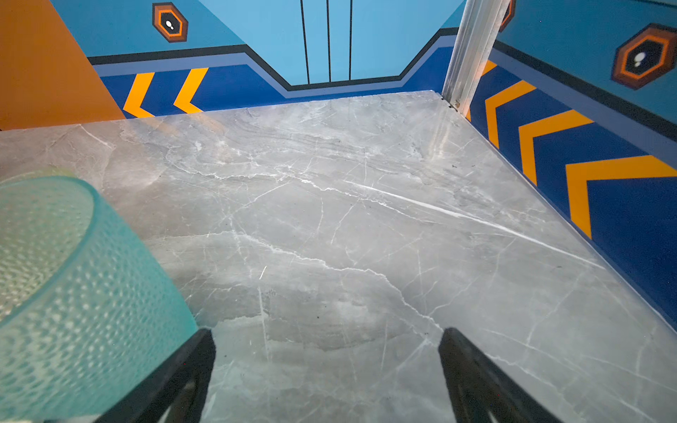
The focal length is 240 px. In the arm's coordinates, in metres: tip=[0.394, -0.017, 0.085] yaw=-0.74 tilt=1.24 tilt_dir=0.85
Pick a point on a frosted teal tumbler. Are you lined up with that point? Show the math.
Frosted teal tumbler: at (95, 314)
Going straight down, the gripper lands at: (332, 380)
Error right in the picture ~ -0.085 m
Error up in the picture ~ 0.005 m
Picture right, in the arm's axes = (cos(yaw), sin(yaw)) = (cos(-0.74), sin(-0.74)) = (0.738, -0.674)
Picture up, in the arm's axes = (-sin(yaw), cos(yaw)) = (0.674, 0.738)
Move = error right * picture right + error up * picture up = -0.085 * (0.738, -0.674) + 0.005 * (0.674, 0.738) = (-0.059, 0.061) m
Target = tip + move = (0.394, -0.017) + (-0.059, 0.061) = (0.335, 0.044) m
Length of the move = sqrt((-0.059)**2 + 0.061**2) = 0.085 m
Lined up (within 0.02 m)? 0.085 >= 0.02, so no
